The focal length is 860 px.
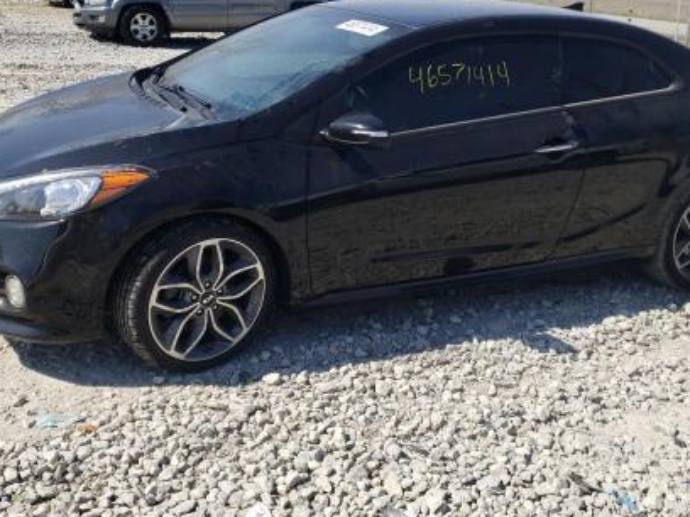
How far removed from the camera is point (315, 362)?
4013 millimetres

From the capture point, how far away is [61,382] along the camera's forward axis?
3765mm

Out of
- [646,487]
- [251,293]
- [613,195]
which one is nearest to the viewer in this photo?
[646,487]

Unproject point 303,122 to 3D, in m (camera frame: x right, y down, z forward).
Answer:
(-0.19, -0.62, 3.88)

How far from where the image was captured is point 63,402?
362 centimetres

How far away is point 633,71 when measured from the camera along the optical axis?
4.69m

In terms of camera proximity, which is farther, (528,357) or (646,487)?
(528,357)

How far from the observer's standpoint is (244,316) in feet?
12.9

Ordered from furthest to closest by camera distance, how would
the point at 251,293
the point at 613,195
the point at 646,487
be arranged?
1. the point at 613,195
2. the point at 251,293
3. the point at 646,487

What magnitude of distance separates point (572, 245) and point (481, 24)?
4.22 feet

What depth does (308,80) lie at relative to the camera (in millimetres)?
4027

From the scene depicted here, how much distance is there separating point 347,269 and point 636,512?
1.65 meters

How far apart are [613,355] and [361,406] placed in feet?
4.56

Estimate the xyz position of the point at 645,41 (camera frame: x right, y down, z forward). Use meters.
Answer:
(1.70, -1.23, 4.75)

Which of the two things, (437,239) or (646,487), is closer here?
(646,487)

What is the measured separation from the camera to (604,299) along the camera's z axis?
488 cm

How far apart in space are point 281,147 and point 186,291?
75cm

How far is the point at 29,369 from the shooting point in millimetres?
3864

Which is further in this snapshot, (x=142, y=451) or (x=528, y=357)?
(x=528, y=357)

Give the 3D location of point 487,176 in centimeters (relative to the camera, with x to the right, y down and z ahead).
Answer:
(71, -41, 423)

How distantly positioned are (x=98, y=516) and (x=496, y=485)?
1398mm

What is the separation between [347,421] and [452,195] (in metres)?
1.25

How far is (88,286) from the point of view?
11.8ft
